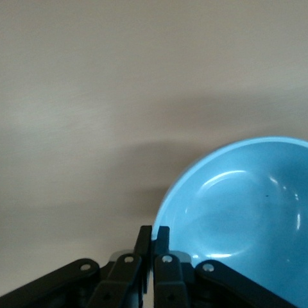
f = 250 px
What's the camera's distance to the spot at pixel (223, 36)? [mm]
221 mm
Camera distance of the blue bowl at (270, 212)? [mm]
179 mm
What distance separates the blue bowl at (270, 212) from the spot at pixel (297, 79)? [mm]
132 mm
